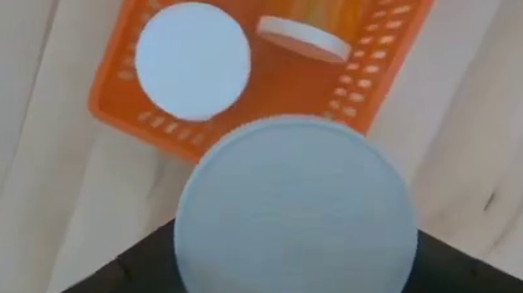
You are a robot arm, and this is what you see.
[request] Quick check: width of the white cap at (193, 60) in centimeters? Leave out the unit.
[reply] 4.5
